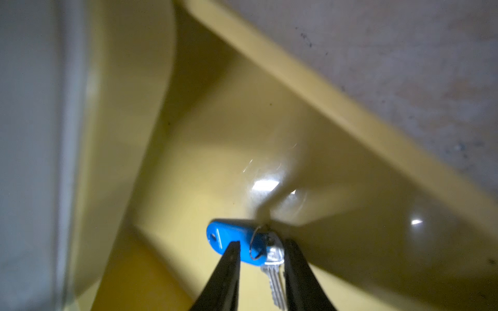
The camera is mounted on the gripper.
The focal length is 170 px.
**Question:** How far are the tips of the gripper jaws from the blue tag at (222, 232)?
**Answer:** 0.031 metres

